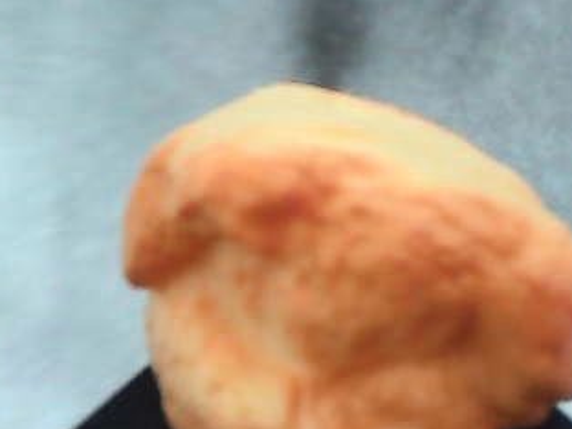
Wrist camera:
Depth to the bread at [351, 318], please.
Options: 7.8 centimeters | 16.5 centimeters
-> 7.8 centimeters
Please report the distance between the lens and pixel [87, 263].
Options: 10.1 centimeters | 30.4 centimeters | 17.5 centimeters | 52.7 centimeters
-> 17.5 centimeters
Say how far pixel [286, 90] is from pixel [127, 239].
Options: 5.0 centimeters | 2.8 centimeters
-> 2.8 centimeters
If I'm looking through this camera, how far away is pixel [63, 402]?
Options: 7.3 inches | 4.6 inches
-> 7.3 inches
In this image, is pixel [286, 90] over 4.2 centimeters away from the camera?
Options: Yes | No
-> Yes
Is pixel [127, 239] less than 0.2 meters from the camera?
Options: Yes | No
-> Yes
